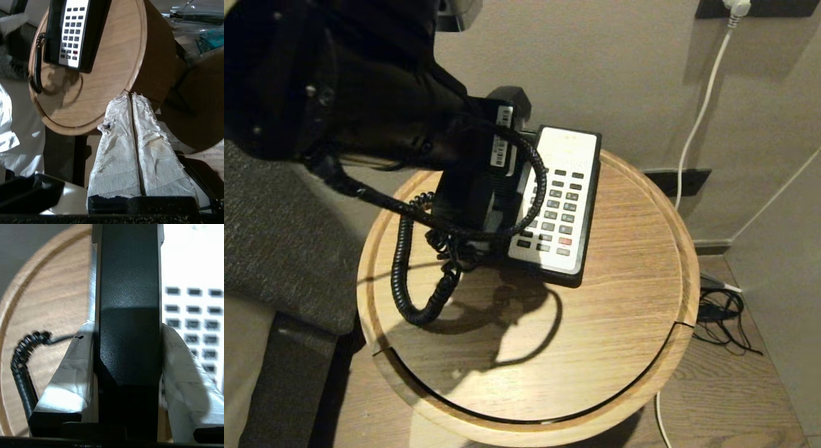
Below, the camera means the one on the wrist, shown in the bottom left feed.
Tell me the distance from the camera to the keys at (194, 323). I need it in meters.
Answer: about 0.209 m
In this image, is the phone handset at (129, 326) over 0.23 m away from the camera?
Answer: nope
What depth would a depth sensor at the camera report for the point at (123, 347), in meters?
Answer: about 0.116 m
